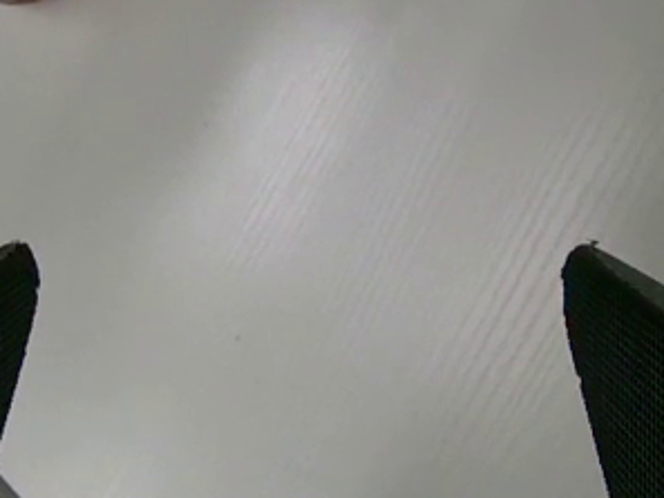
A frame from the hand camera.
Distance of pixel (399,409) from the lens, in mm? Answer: around 366 mm
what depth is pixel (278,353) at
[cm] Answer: around 39.1 cm
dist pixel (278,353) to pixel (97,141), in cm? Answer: around 14.1 cm
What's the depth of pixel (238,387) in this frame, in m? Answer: around 0.402 m
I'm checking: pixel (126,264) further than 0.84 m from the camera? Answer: no
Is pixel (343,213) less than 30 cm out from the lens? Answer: no
